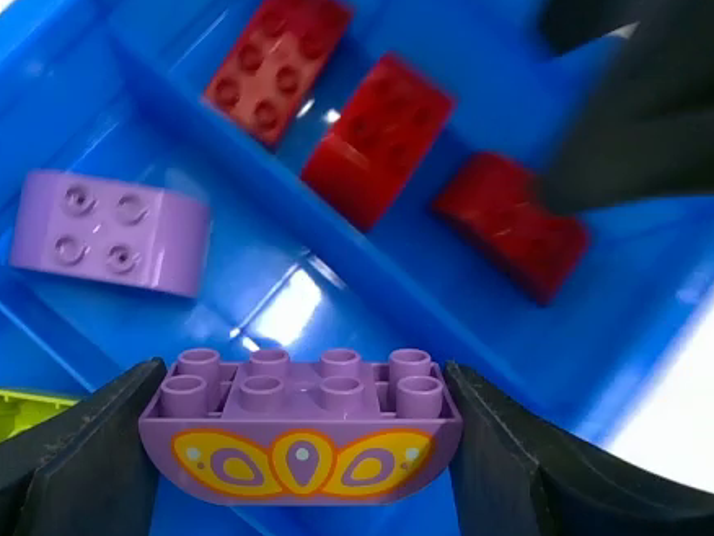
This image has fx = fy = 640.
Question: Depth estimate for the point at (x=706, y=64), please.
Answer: 11 cm

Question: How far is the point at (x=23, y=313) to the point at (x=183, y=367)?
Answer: 8 cm

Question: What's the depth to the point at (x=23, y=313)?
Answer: 19 cm

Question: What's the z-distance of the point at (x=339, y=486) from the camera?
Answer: 12 cm

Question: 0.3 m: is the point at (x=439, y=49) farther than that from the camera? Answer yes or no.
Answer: No

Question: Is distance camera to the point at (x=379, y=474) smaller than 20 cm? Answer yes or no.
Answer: Yes

